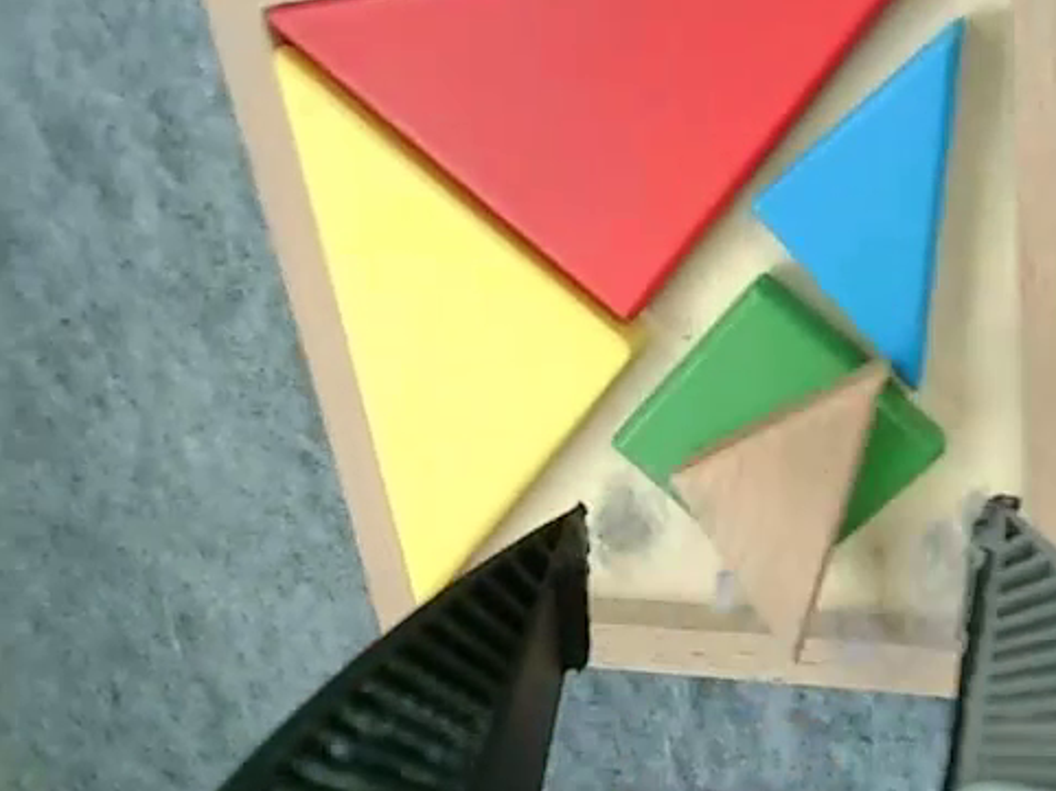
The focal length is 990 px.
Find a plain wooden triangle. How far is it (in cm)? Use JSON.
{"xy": [789, 494], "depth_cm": 14.0}
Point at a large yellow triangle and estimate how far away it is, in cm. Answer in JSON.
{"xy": [461, 329], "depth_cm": 15.4}
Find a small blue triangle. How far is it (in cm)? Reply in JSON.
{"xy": [888, 198], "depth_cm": 12.7}
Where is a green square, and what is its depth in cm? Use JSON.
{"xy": [756, 384], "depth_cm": 14.2}
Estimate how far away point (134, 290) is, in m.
0.182
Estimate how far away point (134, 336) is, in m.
0.186
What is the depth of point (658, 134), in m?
0.133
